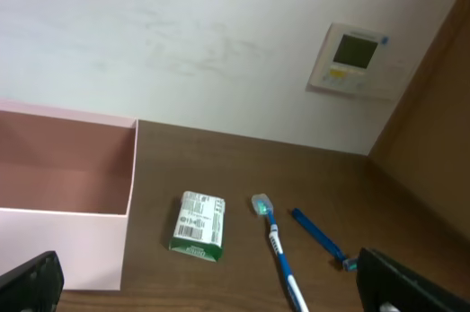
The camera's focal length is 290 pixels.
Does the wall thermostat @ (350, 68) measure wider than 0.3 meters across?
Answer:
no
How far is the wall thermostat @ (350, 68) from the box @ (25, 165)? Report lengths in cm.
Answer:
Around 61.9 centimeters, point to point.
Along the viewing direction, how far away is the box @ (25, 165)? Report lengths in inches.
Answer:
Approximately 15.5 inches.
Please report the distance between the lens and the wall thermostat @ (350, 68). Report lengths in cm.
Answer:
60.1 centimeters.
